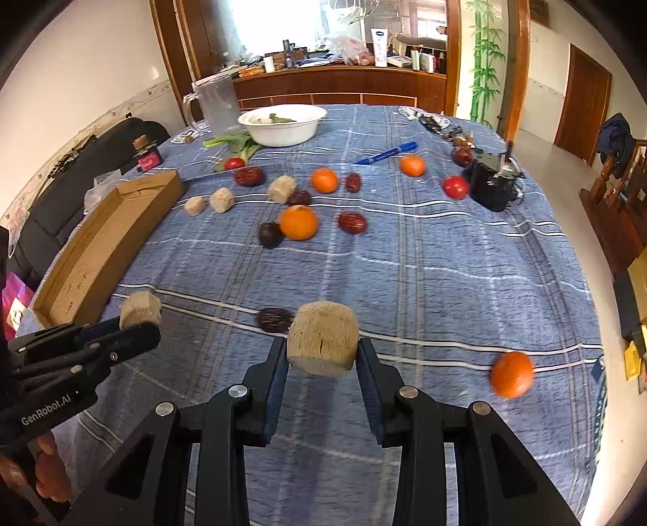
The distance from the camera to the spot at pixel (229,414) comes out to sixty-five millimetres.
Seen from the camera, the spot at pixel (246,297) lies at a depth of two hundred seven millimetres.
Of the two, the spot at pixel (222,350) and the spot at pixel (408,149), the farther is the spot at pixel (408,149).
The depth at the spot at pixel (260,407) is seventy-two millimetres.
